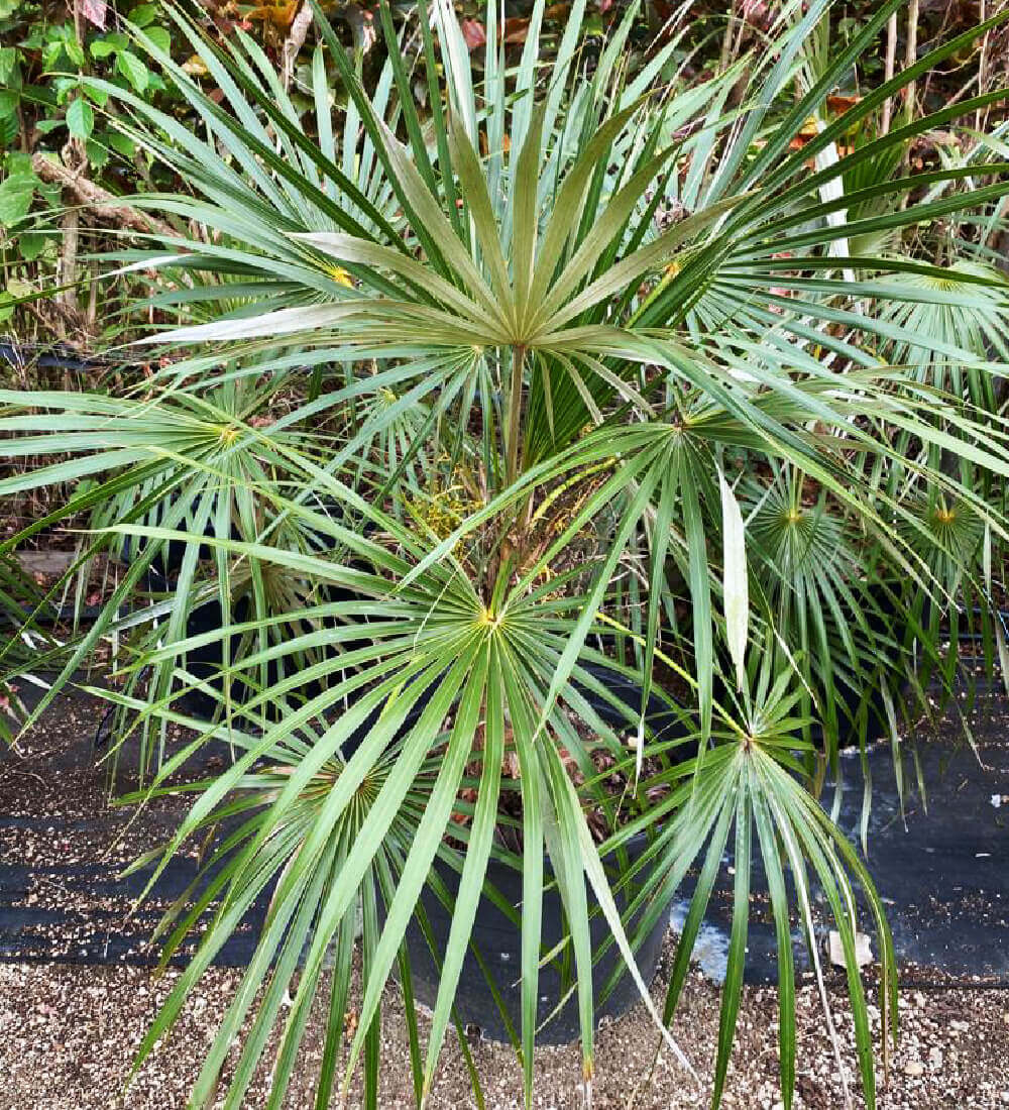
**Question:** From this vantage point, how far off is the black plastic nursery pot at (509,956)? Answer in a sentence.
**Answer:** The distance between the lens and the black plastic nursery pot at (509,956) is 1.71 metres.

